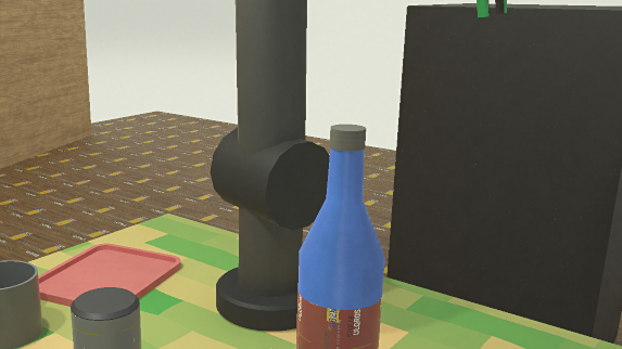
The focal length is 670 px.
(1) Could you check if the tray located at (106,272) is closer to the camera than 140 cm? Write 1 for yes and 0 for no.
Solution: 1
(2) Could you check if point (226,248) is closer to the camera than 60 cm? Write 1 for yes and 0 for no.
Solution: 0
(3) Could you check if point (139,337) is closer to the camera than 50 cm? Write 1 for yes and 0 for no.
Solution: 0
